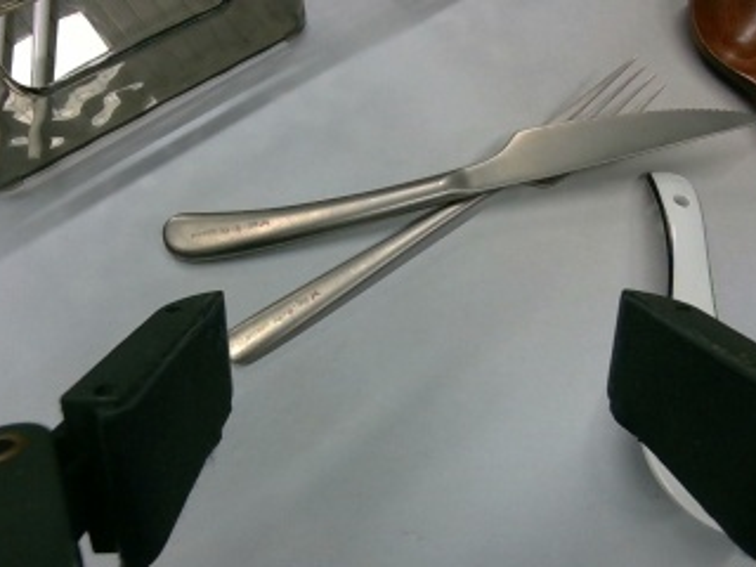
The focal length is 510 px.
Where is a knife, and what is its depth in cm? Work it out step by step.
Location: (551, 150)
Edge pixels: (165, 244), (714, 111)
Size in the image = √((714 − 165)² + (244 − 111)²) = 565 px
Physical size ≈ 21.5 cm
Distance from the camera = focal length × physical size / size in the image = 510 × 21.5 / 565 = 19.4 cm
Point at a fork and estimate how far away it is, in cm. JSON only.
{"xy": [615, 98], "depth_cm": 22.6}
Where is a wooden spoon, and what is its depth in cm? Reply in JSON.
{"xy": [740, 29], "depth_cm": 22.2}
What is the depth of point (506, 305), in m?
0.188
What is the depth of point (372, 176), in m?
0.206
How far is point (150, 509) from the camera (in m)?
0.069
